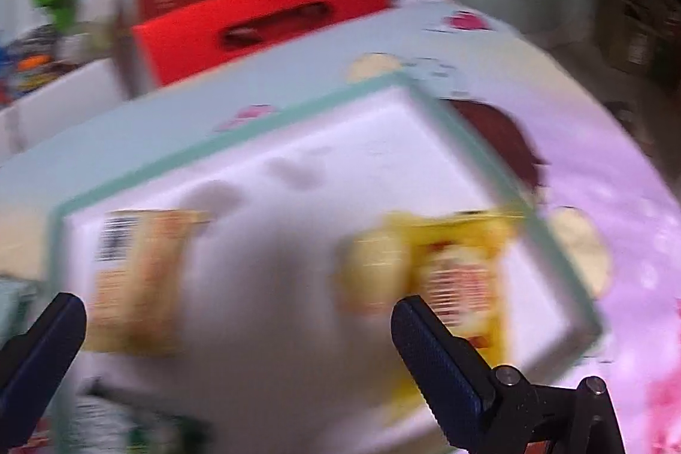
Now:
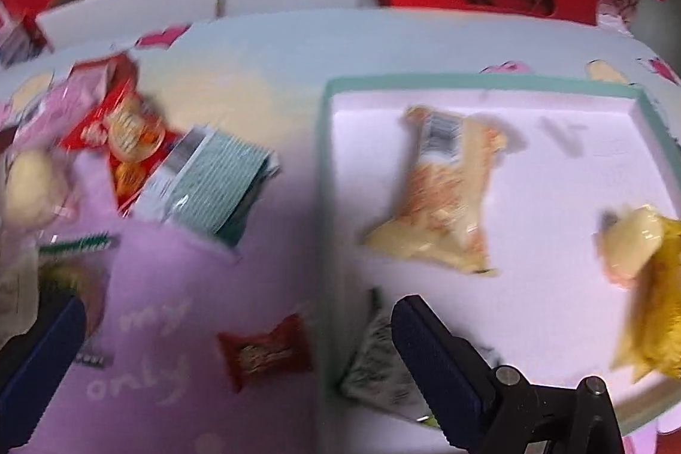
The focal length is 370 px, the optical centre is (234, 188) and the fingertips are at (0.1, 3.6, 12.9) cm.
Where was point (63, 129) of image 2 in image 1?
out of view
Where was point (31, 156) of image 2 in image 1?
out of view
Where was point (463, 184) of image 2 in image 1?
[128, 280]
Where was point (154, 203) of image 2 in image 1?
out of view
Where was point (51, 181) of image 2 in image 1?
out of view
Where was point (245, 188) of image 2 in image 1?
[8, 317]
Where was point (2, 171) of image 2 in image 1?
out of view
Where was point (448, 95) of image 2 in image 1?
[158, 182]
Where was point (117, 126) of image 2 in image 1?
out of view
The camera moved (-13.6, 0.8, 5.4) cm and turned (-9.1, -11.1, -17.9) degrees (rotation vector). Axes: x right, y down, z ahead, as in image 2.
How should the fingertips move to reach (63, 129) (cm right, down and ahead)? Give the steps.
Same point in image 1: out of view, so can't triangulate
Estimated depth: about 25.4 cm
Right of the camera: about -12.9 cm
Down from the camera: about -4.5 cm
Offset = (right, down, depth) - fingertips = (-12.9, -4.5, 25.4) - (0.1, 3.6, 12.9) = (-13.0, -8.1, 12.5) cm
Would the fingertips close on that exact spot? no
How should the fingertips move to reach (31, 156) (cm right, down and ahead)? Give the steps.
Same point in image 1: out of view, so can't triangulate
Estimated depth: about 23.2 cm
Right of the camera: about -14.3 cm
Down from the camera: about -2.2 cm
Offset = (right, down, depth) - fingertips = (-14.3, -2.2, 23.2) - (0.1, 3.6, 12.9) = (-14.4, -5.8, 10.3) cm
Would the fingertips close on that exact spot? no
